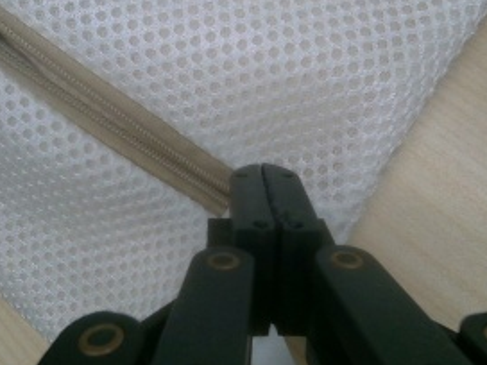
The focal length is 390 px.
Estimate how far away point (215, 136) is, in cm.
10.5
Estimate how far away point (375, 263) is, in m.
0.07
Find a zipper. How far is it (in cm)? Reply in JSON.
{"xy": [81, 101], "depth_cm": 12.1}
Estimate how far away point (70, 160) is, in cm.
11.9
